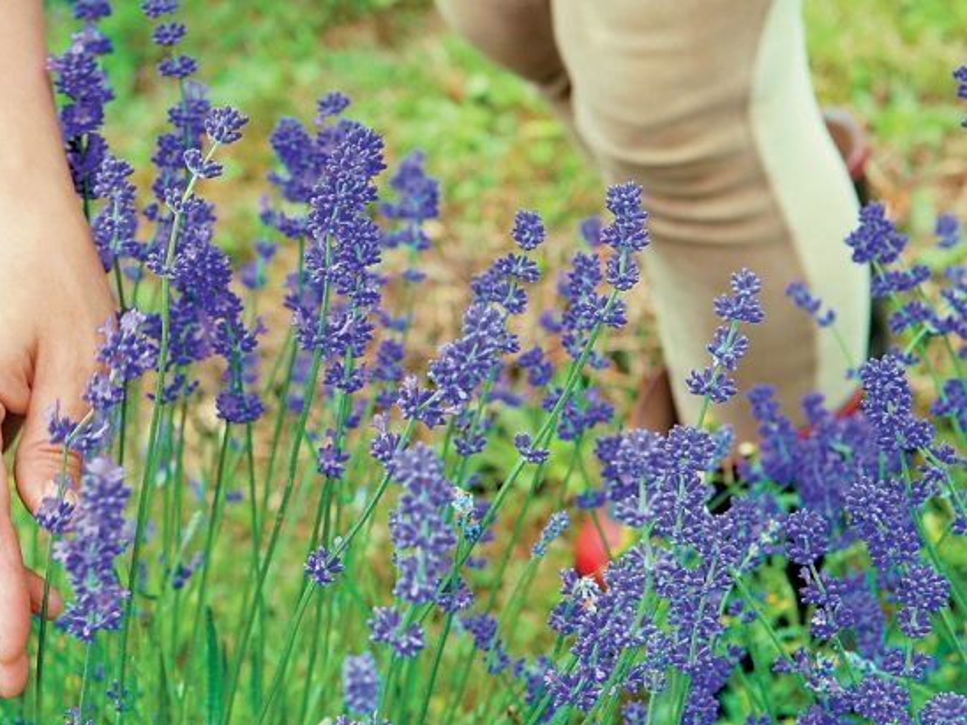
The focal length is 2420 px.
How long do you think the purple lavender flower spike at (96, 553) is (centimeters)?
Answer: 6.3
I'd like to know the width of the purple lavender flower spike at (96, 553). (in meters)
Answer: 0.022
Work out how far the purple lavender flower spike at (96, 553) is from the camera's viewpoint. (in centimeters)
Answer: 82.5
